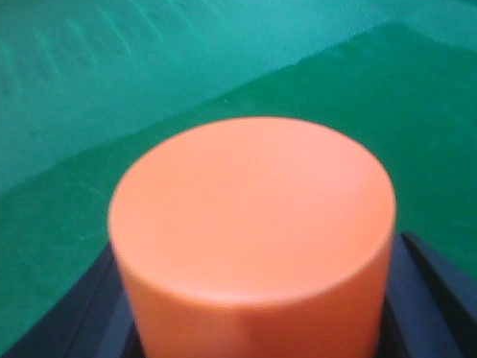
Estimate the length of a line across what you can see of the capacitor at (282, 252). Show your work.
Real size ≈ 4.2 cm
Opposite edges: (113, 252), (391, 252)
Size in the image = 391 − 113 = 278 px
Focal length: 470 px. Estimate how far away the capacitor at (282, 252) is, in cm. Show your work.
Depth = focal length × real size ÷ size in the image = 470 × 4.2 ÷ 278 = 7.1 cm
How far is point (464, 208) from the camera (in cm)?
25.5
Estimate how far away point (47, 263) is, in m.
0.248
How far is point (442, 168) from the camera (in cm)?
27.4
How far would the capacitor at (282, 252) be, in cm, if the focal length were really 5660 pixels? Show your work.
Depth = focal length × real size ÷ size in the image = 5660 × 4.2 ÷ 278 = 85.5 cm
